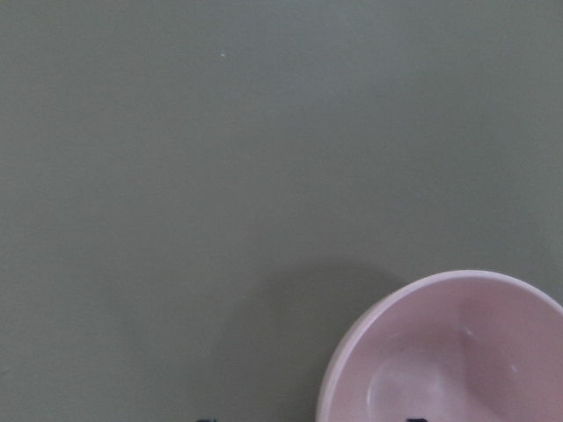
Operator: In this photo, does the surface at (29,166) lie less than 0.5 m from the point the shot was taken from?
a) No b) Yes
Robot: b
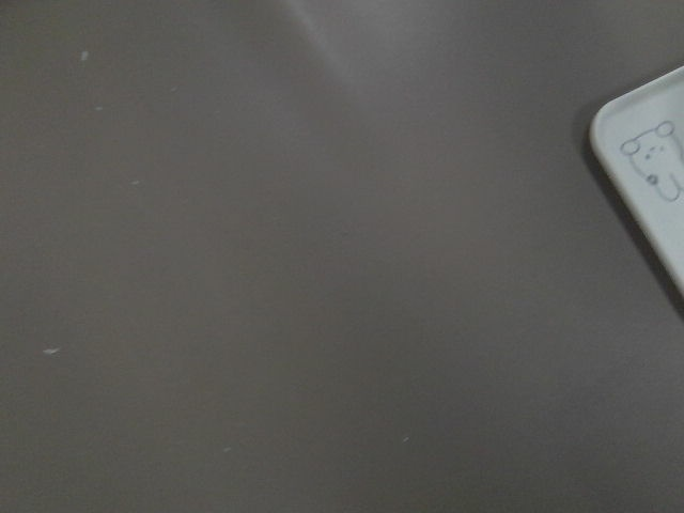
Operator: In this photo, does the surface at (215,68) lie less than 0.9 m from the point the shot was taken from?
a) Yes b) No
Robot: a
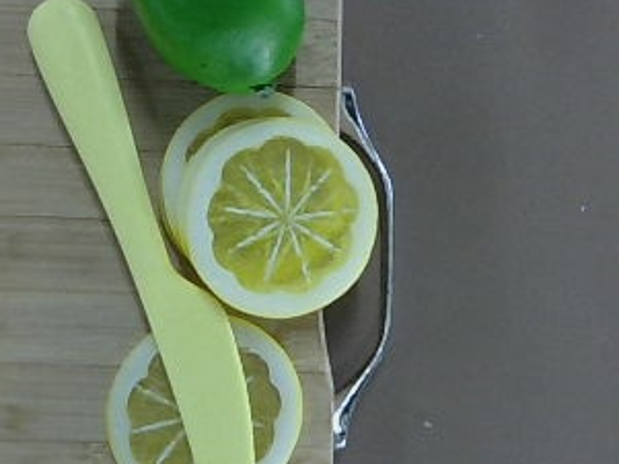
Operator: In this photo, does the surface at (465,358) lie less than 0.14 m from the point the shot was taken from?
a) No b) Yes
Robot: a
